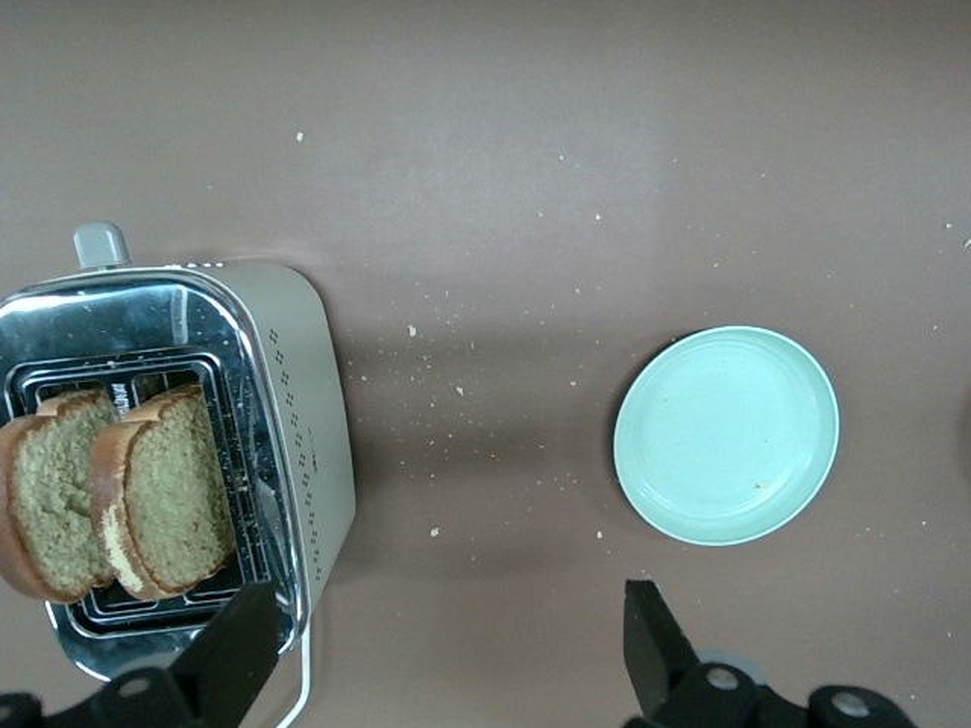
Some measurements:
Would the fingertips overshoot the level of the pale green plate at (x=727, y=436) were the gripper moved 0.2 metres forward along its axis? Reply YES or NO.
Answer:
NO.
Which horizontal direction in the frame leads the pale green plate at (x=727, y=436) to the toaster at (x=295, y=423)?
Answer:
Left.
